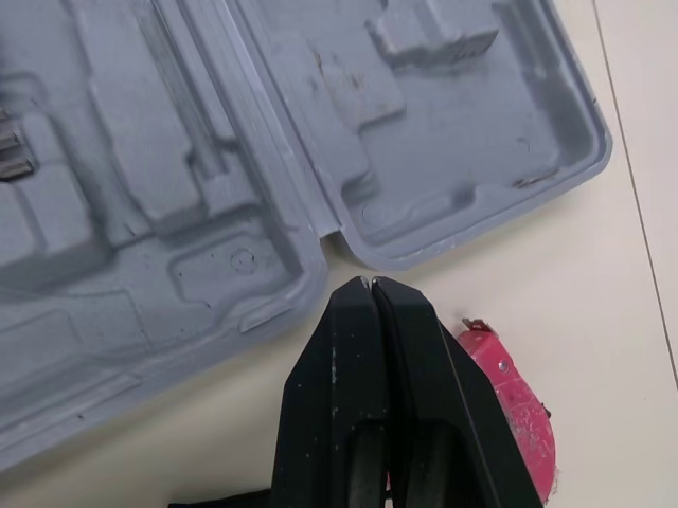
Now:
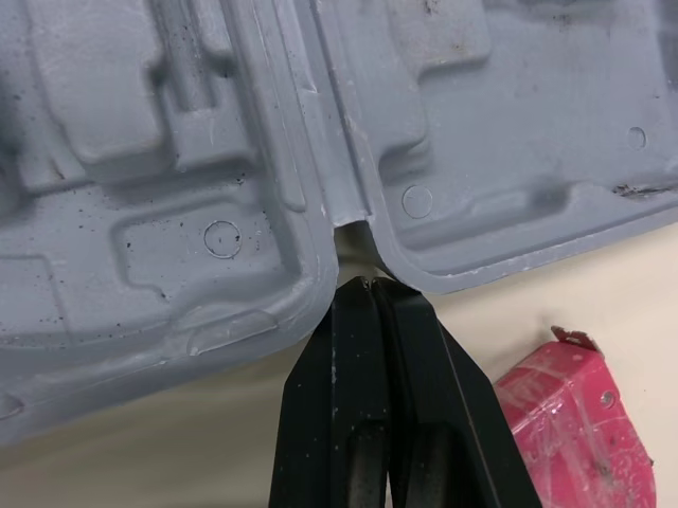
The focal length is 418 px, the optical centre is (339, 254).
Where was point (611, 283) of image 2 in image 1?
[503, 280]
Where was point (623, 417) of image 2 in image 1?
[518, 378]
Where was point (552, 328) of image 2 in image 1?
[463, 320]
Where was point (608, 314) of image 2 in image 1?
[504, 305]
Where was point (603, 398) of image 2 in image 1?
[500, 365]
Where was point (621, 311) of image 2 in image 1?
[514, 301]
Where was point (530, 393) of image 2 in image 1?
hidden
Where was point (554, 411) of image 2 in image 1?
hidden
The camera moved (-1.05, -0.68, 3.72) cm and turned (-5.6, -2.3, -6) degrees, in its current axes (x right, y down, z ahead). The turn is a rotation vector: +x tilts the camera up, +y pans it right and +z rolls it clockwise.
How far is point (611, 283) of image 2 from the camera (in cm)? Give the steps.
Same point in image 1: (503, 280)
Lens distortion: small
Corrected for the turn = (503, 280) rotated by (5.6, 2.3, 6) degrees = (521, 257)
Parallax in x = 521 - 611 = -90 px
Pixels from centre = 521 - 339 = 182 px
Depth = (focal length * move right - pixels from centre * move ahead) / parallax = (418 * (-1.05) - 182 * 3.72) / (-90) = (-438.9 - 677.04) / (-90) = -1115.94 / (-90) = 12.4 cm
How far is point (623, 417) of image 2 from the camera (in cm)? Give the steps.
Same point in image 1: (518, 378)
Lens distortion: small
Corrected for the turn = (518, 378) rotated by (5.6, 2.3, 6) degrees = (521, 355)
Parallax in x = 521 - 623 = -102 px
Pixels from centre = 521 - 339 = 182 px
Depth = (focal length * move right - pixels from centre * move ahead) / parallax = (418 * (-1.05) - 182 * 3.72) / (-102) = (-438.9 - 677.04) / (-102) = -1115.94 / (-102) = 10.9 cm
